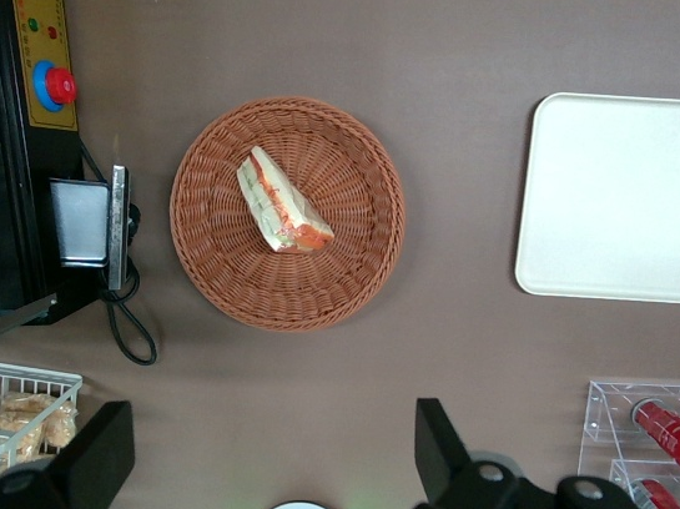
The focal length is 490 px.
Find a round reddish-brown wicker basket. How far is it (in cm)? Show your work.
Location: (359, 277)
Edges: (169, 214), (404, 214)
Size in pixels = 404 - 169 = 235 px
Actual size ≈ 29.4 cm
Depth = focal length × actual size / size in pixels = 490 × 29.4 / 235 = 61.3 cm
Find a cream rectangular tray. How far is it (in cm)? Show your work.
Location: (628, 201)
Edges: (623, 300), (635, 97)
Size in pixels = √((635 - 623)² + (300 - 97)²) = 203 px
Actual size ≈ 27.0 cm
Depth = focal length × actual size / size in pixels = 490 × 27.0 / 203 = 65.2 cm
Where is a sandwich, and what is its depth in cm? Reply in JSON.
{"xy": [282, 201], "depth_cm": 54.3}
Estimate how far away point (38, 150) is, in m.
0.555
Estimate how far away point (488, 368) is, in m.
0.689
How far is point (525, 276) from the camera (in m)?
0.660
